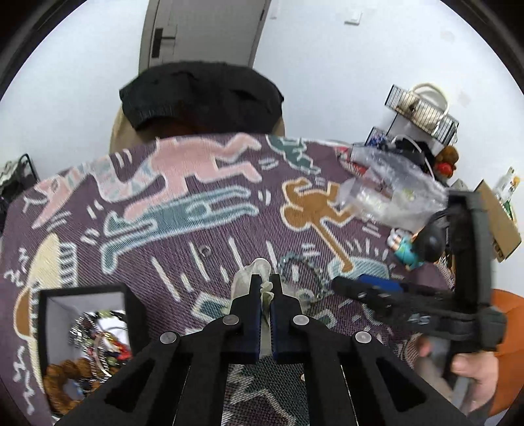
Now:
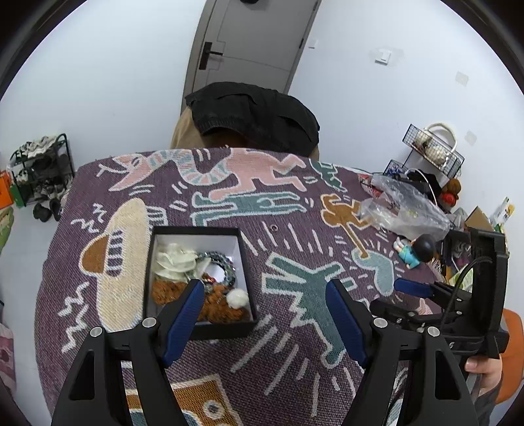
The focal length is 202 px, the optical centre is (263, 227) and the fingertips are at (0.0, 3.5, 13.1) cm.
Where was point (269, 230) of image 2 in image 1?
[198, 256]
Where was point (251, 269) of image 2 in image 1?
[170, 325]
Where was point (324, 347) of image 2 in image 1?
[282, 422]
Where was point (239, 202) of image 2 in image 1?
[161, 217]
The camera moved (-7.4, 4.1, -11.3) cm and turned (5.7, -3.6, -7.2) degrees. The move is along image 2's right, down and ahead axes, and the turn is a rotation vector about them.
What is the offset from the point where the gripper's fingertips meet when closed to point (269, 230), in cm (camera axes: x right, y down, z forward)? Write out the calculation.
In image 1: (198, 256)
Lens distortion: small
Without the rotation = (198, 256) rotated by (-5.7, 3.6, 7.2) degrees = (206, 268)
Shift in x = 206 - 269 = -63 px
Pixels from centre = 206 - 263 = -57 px
Depth = (focal length · move right - pixels from centre · move ahead) / shift = (202 · (-7.4) - (-57) · (-11.3)) / (-63) = (-1494.8 - 644.1) / (-63) = -2138.9 / (-63) = 34.0 cm
Right of the camera = (x - centre x) · depth / focal length = (269 - 263) · 34.0 / 202 = 1.0 cm
Down from the camera = (y - centre y) · depth / focal length = (230 - 227) · 34.0 / 202 = 0.5 cm
Offset = (right, down, depth) - fingertips = (1.0, 0.5, 34.0) - (0.0, 3.5, 13.1) = (1.0, -3.0, 20.9) cm
Would closing now pinch that exact spot? no
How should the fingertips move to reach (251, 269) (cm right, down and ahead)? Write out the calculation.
In image 1: (170, 325)
Lens distortion: too large to triangulate
Depth by eye ≈ 27.2 cm
Right of the camera = (x - centre x) · depth / focal length = (251 - 263) · 27.2 / 202 = -1.6 cm
Down from the camera = (y - centre y) · depth / focal length = (269 - 227) · 27.2 / 202 = 5.7 cm
Offset = (right, down, depth) - fingertips = (-1.6, 5.7, 27.2) - (0.0, 3.5, 13.1) = (-1.6, 2.2, 14.1) cm
Would closing now pinch that exact spot? no
